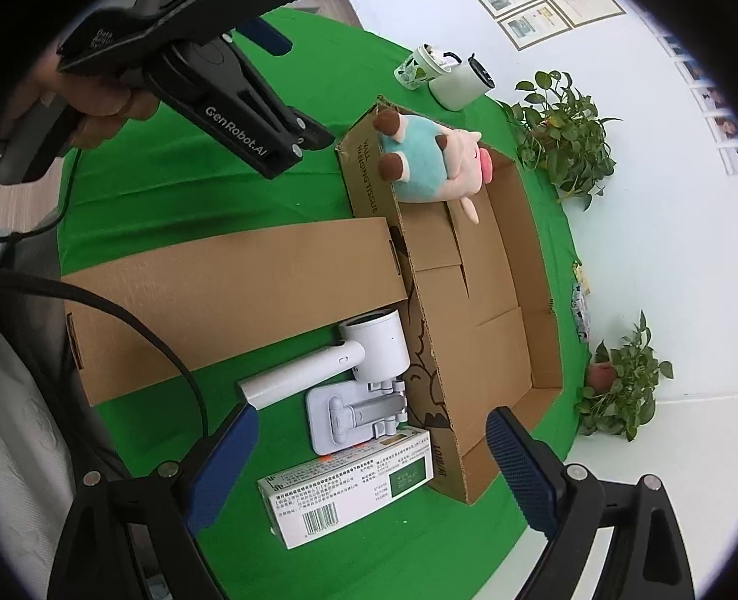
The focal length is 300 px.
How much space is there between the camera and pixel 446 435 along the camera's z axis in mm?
271

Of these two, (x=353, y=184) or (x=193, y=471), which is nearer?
(x=193, y=471)

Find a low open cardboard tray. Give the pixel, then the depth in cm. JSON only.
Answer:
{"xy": [512, 325], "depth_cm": 50.0}

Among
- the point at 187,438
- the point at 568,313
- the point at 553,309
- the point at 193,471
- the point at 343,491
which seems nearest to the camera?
the point at 193,471

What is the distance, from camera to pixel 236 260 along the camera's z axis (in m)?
0.177

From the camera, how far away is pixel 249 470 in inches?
8.33

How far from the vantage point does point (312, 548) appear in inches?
8.83

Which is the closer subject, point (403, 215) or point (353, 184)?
point (353, 184)

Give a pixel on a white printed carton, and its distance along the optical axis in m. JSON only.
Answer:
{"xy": [344, 497], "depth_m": 0.221}

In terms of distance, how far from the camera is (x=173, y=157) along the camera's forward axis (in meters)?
0.210

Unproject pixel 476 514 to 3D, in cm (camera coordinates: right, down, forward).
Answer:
(18.4, 36.0, 39.3)

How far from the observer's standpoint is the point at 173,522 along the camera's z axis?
0.142ft

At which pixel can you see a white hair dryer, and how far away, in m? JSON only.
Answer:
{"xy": [339, 359], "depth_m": 0.240}

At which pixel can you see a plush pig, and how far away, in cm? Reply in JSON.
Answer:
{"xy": [433, 162], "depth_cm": 27.9}

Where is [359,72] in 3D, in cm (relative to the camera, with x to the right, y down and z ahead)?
(-1.6, -36.8, 38.4)

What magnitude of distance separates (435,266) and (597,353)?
3.604ft

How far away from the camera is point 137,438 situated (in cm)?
16.1

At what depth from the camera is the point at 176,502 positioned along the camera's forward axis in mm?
51

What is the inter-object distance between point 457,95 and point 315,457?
659mm

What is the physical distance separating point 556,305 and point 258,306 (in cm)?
82.0

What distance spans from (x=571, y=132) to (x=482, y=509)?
3.509ft

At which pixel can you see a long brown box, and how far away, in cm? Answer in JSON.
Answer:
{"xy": [231, 295], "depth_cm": 17.2}

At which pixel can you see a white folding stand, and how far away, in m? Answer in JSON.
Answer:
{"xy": [339, 418], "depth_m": 0.248}
